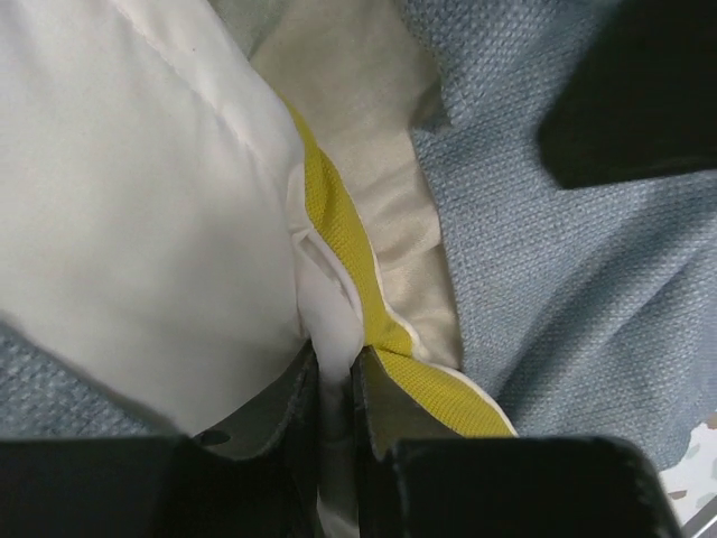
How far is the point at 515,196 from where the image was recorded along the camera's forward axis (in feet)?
0.563

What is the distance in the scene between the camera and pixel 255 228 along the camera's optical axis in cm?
13.4

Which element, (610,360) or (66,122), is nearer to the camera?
(66,122)

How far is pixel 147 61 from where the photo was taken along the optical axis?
12.6cm

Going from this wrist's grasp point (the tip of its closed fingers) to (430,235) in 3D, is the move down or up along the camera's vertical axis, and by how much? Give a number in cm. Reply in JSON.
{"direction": "up", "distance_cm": 3.9}

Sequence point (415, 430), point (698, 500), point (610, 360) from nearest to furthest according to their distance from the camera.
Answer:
point (415, 430)
point (610, 360)
point (698, 500)

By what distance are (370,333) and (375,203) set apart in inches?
2.39

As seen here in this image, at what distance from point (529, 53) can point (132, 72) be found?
5.08 inches

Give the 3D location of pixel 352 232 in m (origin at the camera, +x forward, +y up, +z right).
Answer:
(0.131, 0.012, -0.004)

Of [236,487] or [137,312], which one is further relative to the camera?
[137,312]

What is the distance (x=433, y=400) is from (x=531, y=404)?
8.3 centimetres

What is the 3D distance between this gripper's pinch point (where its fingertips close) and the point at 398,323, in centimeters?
2.9

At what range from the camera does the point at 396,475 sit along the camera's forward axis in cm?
3.8

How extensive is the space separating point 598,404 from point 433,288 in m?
0.095

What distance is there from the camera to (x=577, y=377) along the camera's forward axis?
19.6cm

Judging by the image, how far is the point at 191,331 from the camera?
0.147m

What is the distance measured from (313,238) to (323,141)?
54mm

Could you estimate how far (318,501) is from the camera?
105 mm

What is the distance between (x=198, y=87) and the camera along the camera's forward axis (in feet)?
0.424

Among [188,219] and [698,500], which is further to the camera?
[698,500]

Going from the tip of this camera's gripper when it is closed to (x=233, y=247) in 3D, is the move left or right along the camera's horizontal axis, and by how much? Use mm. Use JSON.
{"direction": "left", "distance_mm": 33}

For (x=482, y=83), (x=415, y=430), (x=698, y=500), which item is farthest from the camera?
(x=698, y=500)

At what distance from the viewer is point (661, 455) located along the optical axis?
0.720 feet

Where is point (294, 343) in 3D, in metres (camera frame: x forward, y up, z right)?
(0.140, -0.023, -0.023)

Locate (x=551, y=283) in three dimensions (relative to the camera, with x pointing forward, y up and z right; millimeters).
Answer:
(188, -4, 81)

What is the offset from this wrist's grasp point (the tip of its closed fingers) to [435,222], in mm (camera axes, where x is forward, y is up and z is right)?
(27, 44, 36)

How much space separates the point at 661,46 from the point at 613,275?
0.156 meters
